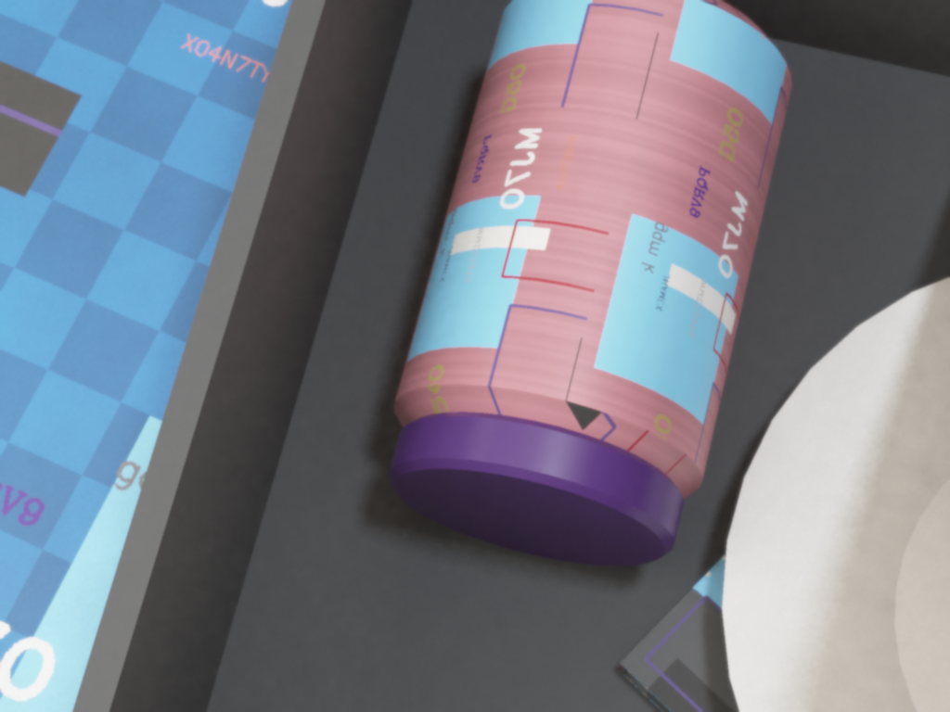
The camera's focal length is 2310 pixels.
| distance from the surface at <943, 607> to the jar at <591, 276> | 5 inches. |
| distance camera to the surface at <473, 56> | 26 inches. |
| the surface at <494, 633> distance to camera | 24 inches. |
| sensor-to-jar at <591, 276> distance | 22 inches. |
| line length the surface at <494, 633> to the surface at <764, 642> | 3 inches. |
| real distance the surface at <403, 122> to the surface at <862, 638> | 8 inches. |
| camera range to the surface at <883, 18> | 25 inches. |
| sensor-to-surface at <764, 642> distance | 23 inches. |
